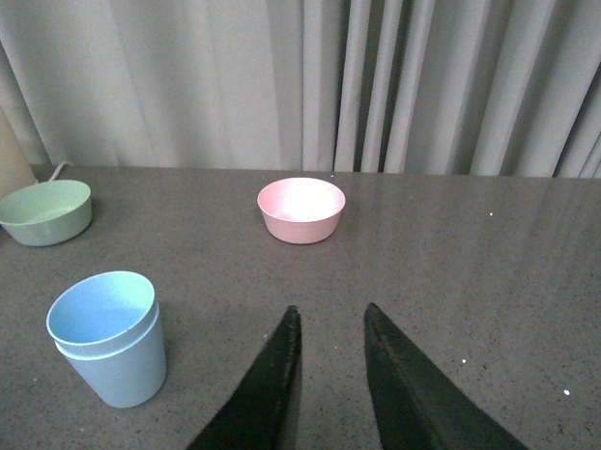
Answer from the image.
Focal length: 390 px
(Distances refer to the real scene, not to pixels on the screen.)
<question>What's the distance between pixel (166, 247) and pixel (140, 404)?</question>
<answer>0.229 m</answer>
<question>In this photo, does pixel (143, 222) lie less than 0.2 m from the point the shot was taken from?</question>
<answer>no</answer>
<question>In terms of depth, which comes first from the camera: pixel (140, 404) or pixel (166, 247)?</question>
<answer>pixel (140, 404)</answer>
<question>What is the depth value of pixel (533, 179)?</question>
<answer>0.690 m</answer>
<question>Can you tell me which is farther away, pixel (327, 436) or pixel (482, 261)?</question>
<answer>pixel (482, 261)</answer>
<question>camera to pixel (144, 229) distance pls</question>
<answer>0.550 m</answer>
